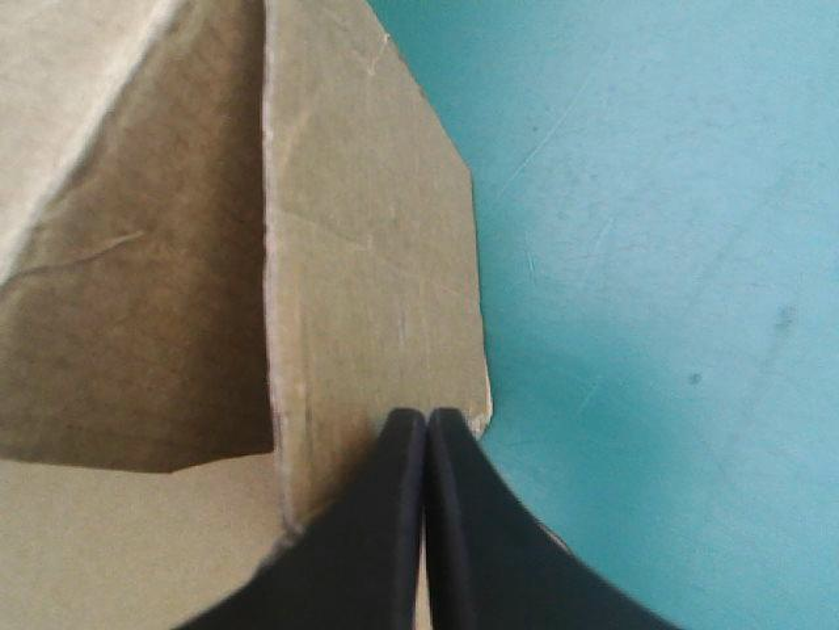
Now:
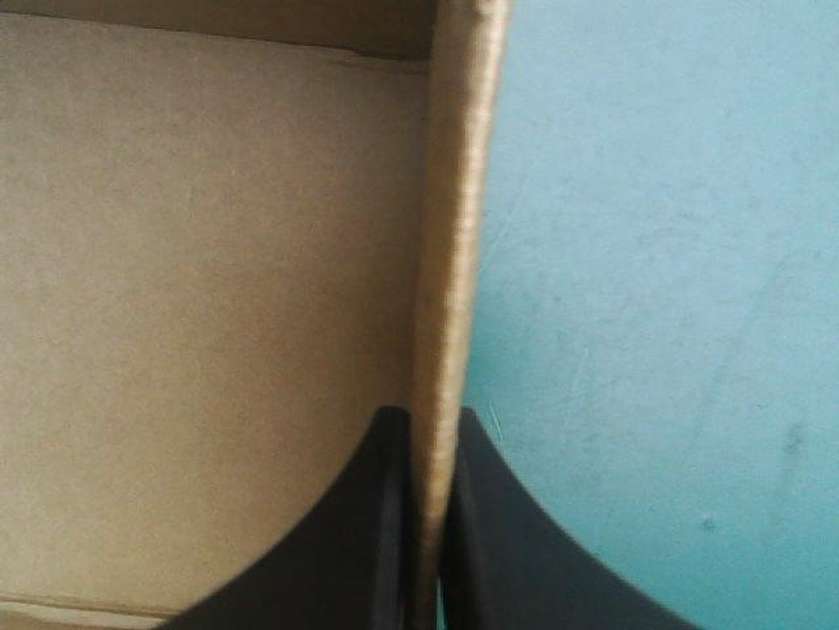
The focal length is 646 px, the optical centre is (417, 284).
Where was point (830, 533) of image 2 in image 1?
[813, 412]
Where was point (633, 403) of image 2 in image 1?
[643, 266]
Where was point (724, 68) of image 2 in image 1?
[753, 13]
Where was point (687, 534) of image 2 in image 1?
[676, 384]
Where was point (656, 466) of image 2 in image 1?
[655, 321]
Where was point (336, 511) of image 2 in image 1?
on the gripper
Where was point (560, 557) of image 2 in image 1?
on the gripper
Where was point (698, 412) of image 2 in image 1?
[698, 282]
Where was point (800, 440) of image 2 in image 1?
[790, 321]
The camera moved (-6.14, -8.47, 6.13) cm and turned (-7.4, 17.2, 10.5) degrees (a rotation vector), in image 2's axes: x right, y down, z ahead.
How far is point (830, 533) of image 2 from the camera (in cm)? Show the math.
In image 1: (813, 412)
Lens distortion: small
With the camera's turn undone = (813, 412) rotated by (7.4, -17.2, -10.5) degrees = (587, 269)
Shift in y = 269 − 533 = -264 px
Pixels from centre = 269 − 284 = -15 px
Depth = (focal length × move down − pixels from centre × move ahead) ÷ shift = (646 × (-8.47) − (-15) × 6.13) ÷ (-264) = (-5471.62 − (-91.95)) ÷ (-264) = -5379.67 ÷ (-264) = 20.4 cm
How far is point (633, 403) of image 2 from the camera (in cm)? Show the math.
In image 1: (643, 266)
Lens distortion: small
With the camera's turn undone = (643, 266) rotated by (7.4, -17.2, -10.5) degrees = (429, 163)
Shift in y = 163 − 403 = -240 px
Pixels from centre = 163 − 284 = -121 px
Depth = (focal length × move down − pixels from centre × move ahead) ÷ shift = (646 × (-8.47) − (-121) × 6.13) ÷ (-240) = (-5471.62 − (-741.73)) ÷ (-240) = -4729.89 ÷ (-240) = 19.7 cm
